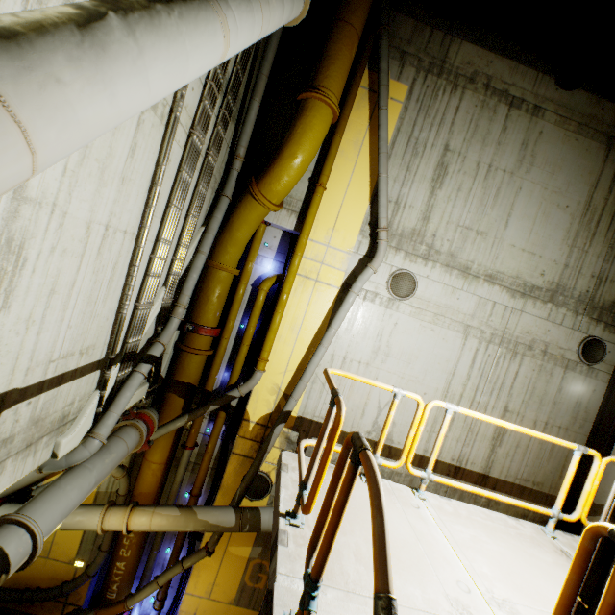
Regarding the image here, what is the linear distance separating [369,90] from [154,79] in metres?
7.73

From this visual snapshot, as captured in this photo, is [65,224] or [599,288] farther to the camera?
[599,288]

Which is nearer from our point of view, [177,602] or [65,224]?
[65,224]

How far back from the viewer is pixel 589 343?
8.48 m

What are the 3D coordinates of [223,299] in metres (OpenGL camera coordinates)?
(-2.14, 0.21, -7.81)

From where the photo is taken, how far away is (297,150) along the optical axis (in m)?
6.51

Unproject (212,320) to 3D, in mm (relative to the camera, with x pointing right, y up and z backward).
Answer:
(-2381, -326, -7734)

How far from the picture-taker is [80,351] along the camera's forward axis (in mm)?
4133

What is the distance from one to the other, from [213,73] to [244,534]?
34.2 ft

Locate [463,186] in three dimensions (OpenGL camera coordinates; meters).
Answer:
(4.10, 3.17, -8.08)

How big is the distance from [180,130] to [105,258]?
2358 mm

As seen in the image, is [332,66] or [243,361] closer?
[332,66]

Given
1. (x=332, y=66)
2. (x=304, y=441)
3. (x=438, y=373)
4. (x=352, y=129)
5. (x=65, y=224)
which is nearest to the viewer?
(x=65, y=224)

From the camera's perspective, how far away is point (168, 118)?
4383mm

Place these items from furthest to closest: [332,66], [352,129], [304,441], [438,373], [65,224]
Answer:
[438,373] > [352,129] > [332,66] > [304,441] > [65,224]

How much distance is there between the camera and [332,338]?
24.9 ft

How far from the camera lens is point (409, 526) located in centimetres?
352

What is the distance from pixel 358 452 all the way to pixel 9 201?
3.32m

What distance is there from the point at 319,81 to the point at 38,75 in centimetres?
647

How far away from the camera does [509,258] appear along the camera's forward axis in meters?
8.26

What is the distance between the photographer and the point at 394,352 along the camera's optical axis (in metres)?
8.21

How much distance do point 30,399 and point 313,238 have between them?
6.20 m

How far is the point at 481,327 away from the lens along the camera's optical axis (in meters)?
8.32
